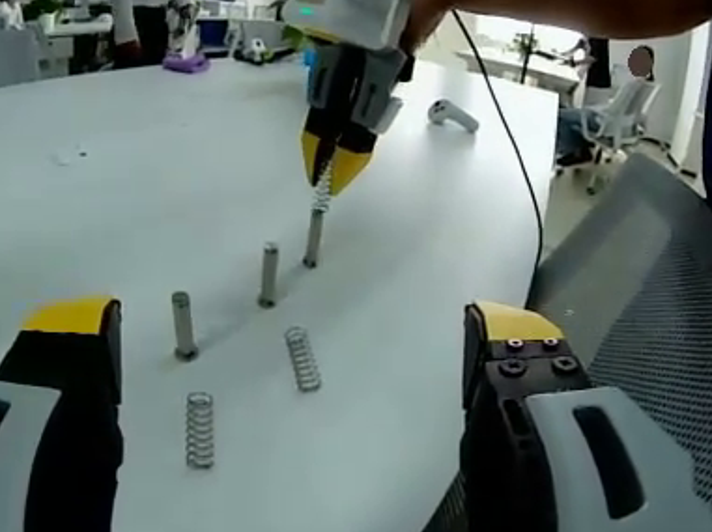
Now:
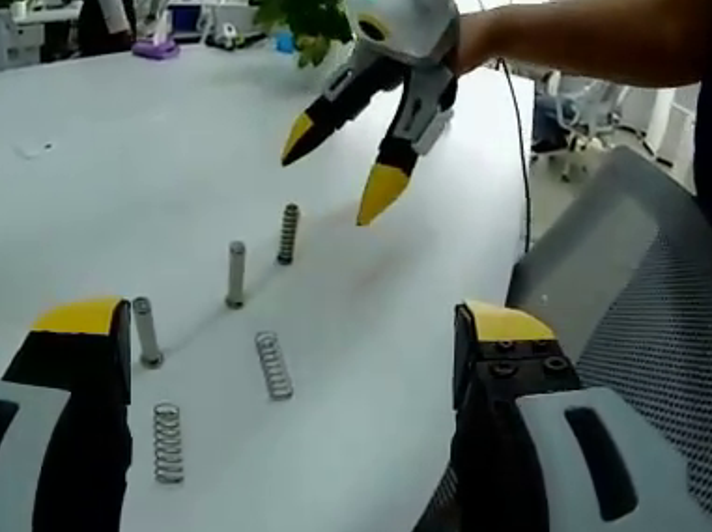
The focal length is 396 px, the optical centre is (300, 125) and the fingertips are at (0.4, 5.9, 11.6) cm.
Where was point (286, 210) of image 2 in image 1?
[314, 214]
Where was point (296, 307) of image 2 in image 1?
[324, 305]
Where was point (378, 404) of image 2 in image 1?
[401, 397]
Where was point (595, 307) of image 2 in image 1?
[610, 310]
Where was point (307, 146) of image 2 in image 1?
[325, 156]
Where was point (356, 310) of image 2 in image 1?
[381, 310]
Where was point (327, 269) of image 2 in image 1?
[354, 271]
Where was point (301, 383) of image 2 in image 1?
[329, 376]
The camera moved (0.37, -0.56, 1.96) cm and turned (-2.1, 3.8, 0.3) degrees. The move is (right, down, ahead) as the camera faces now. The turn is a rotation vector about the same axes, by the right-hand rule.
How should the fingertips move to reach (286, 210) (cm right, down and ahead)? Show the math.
Same point in image 1: (314, 214)
Lens distortion: small
Corrected for the turn = (314, 214) rotated by (2.1, -3.8, -0.3) degrees = (288, 199)
Shift in y = 199 - 210 = -11 px
Pixels from centre = 199 - 125 = 74 px
Depth = (focal length * move down - pixels from centre * move ahead) / shift = (396 * (-0.56) - 74 * 1.96) / (-11) = (-221.76 - 145.04) / (-11) = -366.8 / (-11) = 33.3 cm
Right of the camera ≈ -1.1 cm
Down from the camera ≈ 7.3 cm
Offset = (right, down, depth) - fingertips = (-1.1, 7.3, 33.3) - (0.4, 5.9, 11.6) = (-1.5, 1.4, 21.7) cm
Between the fingers? no
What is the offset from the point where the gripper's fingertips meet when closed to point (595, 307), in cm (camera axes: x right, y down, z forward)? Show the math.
Same point in image 1: (610, 310)
Lens distortion: too large to triangulate
Estimated depth ≈ 22.0 cm
Right of the camera ≈ 23.1 cm
Down from the camera ≈ 14.2 cm
Offset = (right, down, depth) - fingertips = (23.1, 14.2, 22.0) - (0.4, 5.9, 11.6) = (22.7, 8.3, 10.4) cm
Between the fingers? no
